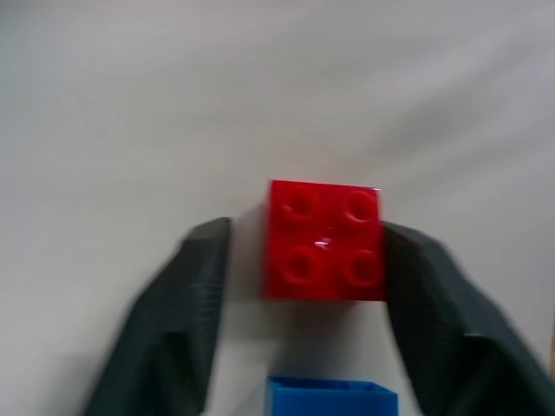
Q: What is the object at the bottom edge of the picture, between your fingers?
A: a blue block, partly cut off
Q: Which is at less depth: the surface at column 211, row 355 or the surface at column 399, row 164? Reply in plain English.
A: Of the surface at column 211, row 355 and the surface at column 399, row 164, the camera is closer to the surface at column 211, row 355.
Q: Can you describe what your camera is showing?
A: A red block with four round studs is between my two dark gripper fingers above a pale surface, with part of a blue block visible at the bottom edge.
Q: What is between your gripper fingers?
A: A red block is between my gripper fingers.
